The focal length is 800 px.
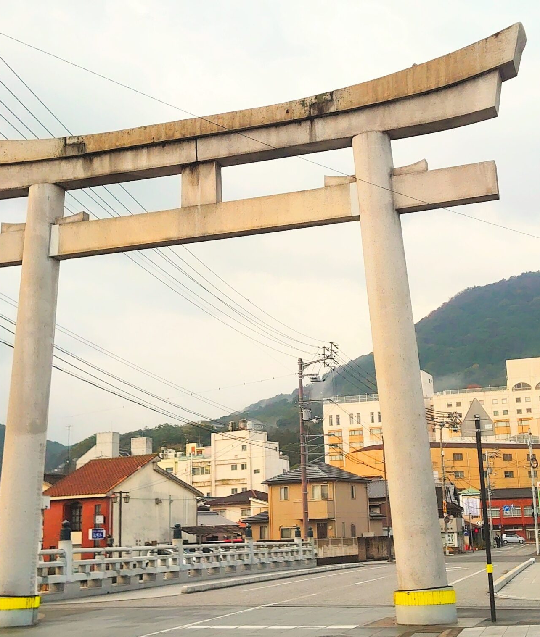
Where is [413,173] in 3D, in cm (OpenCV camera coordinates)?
(246, -249, 1381)

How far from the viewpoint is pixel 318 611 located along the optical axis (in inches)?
629

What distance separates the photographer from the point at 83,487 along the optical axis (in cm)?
5447

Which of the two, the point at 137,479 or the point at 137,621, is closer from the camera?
the point at 137,621

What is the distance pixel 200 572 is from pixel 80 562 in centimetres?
769

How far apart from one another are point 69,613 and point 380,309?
9619 mm

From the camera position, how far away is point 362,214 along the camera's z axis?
14022 millimetres

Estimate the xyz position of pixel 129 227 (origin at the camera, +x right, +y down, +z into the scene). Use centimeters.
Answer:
(-268, -173, 1561)

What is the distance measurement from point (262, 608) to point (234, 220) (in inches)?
325

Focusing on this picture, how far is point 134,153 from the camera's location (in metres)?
15.8

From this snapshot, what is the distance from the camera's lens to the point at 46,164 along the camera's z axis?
54.0ft

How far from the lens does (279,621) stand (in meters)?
14.4

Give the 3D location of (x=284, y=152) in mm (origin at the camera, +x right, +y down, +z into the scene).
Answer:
(264, -3037, 14890)

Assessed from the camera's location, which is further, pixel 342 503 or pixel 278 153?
pixel 342 503

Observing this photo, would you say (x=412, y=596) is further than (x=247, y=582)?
No

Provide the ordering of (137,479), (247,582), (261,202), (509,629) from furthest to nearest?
(137,479)
(247,582)
(261,202)
(509,629)

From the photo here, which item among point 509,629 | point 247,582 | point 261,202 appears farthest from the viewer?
point 247,582

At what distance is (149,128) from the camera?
15.7m

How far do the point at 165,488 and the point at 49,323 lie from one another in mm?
44282

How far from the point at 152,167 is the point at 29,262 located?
3.06 meters

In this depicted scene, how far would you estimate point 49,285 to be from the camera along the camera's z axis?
16.0 meters

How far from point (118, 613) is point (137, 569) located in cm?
799

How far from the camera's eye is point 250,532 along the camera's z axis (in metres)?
66.2
